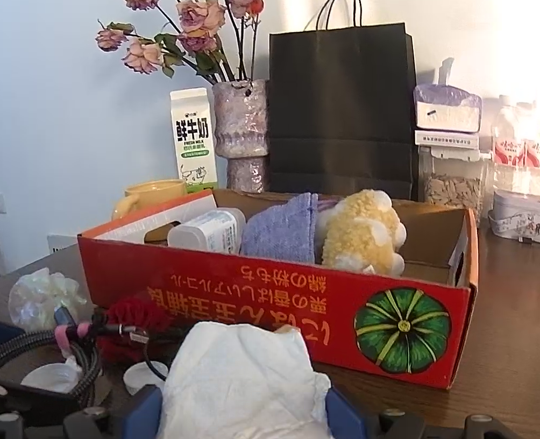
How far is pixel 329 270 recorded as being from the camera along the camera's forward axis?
0.236m

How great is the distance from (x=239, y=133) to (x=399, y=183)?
0.304 meters

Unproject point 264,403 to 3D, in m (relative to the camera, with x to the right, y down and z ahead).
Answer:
(-0.001, 0.066, 0.134)

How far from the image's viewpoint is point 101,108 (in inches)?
41.72

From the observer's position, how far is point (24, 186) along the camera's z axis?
4.402 feet

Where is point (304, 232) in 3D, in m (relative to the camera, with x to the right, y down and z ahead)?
(0.029, 0.010, 0.333)

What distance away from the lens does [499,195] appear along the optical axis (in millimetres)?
553

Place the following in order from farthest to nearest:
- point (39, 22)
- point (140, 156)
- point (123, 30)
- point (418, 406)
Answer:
1. point (39, 22)
2. point (140, 156)
3. point (123, 30)
4. point (418, 406)

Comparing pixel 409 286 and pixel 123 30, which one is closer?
pixel 409 286

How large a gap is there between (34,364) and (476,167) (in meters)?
0.628

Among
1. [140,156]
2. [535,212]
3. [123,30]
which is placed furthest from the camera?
[140,156]

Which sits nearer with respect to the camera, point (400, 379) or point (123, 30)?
point (400, 379)

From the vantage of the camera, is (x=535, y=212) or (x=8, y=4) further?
(x=8, y=4)

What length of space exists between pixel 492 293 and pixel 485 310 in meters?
0.044

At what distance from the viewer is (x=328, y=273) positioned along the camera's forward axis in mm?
236

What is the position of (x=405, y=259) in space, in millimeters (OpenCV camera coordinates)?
(156, 41, 442)

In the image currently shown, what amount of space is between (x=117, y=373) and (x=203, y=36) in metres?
0.577

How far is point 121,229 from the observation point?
1.287 ft

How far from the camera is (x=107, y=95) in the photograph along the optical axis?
1.039m

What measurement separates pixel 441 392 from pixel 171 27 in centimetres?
95.5

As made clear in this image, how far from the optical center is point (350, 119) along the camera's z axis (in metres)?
0.656

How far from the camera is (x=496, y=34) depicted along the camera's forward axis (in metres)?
0.589

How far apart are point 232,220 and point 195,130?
0.379m
